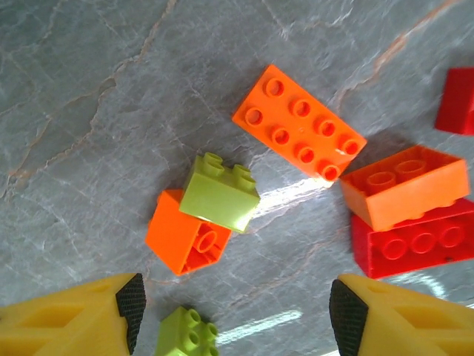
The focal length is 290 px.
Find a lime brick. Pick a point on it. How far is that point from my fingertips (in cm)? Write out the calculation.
Where the fingertips would meet: at (237, 286), depth ~ 9.4 cm
Lime brick: at (220, 193), depth ~ 12.5 cm
Ahead = object depth - fingertip depth = 12.5 - 9.4 = 3.1 cm
Right of the fingertips ~ -0.7 cm
Down from the fingertips ~ -2.8 cm
Distance = sqrt(ahead**2 + right**2 + down**2) = sqrt(3.1**2 + (-0.7)**2 + (-2.8)**2) = 4.2 cm
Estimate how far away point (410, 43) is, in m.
0.143
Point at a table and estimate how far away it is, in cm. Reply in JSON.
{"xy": [89, 111], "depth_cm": 14.0}
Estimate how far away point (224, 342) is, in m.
0.195
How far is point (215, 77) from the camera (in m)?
0.140
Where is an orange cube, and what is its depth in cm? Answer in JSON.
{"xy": [181, 241], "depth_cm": 13.5}
